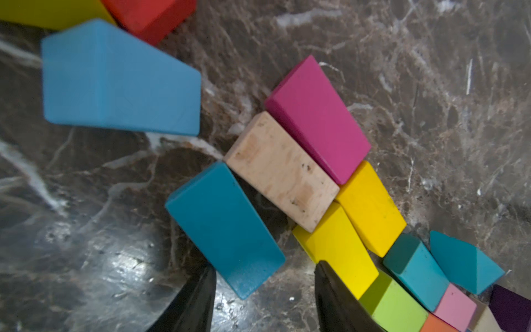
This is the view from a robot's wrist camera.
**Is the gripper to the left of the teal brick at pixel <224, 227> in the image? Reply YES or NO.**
NO.

